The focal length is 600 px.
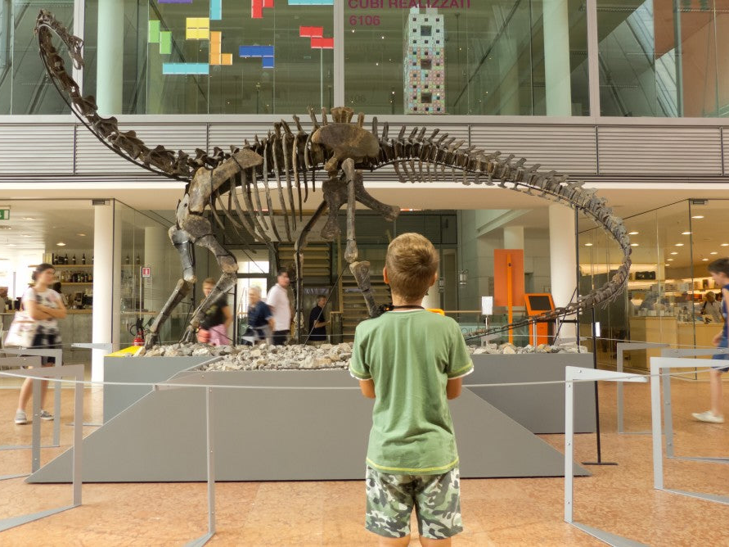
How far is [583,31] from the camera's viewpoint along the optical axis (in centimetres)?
1021

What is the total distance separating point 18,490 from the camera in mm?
4207

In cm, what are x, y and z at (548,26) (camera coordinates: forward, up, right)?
(1054, 428, 319)

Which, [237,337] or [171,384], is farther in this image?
[237,337]

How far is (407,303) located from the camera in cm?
205

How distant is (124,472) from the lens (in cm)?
443

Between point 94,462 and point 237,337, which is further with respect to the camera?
point 237,337

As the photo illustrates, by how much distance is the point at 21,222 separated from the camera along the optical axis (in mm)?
11366

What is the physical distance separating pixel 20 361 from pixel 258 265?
818 cm

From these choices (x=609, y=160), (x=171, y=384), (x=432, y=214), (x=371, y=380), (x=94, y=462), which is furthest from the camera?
(x=432, y=214)

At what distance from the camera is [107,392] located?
604cm

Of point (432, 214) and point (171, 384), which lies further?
point (432, 214)

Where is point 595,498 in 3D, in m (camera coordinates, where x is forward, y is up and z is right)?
(4.09, -1.51, 1.55)

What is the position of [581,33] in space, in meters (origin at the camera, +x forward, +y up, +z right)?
(10.23, 4.03, 3.64)

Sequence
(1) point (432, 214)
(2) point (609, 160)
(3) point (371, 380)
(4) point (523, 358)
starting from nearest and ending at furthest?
1. (3) point (371, 380)
2. (4) point (523, 358)
3. (2) point (609, 160)
4. (1) point (432, 214)

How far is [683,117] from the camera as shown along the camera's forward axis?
10.1m

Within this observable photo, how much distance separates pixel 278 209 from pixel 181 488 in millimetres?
8400

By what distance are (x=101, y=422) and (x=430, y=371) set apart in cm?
582

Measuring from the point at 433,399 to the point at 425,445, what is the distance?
15 cm

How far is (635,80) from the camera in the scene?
10.2 m

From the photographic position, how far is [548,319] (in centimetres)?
543

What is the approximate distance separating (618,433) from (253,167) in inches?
178

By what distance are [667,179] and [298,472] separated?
26.6 feet
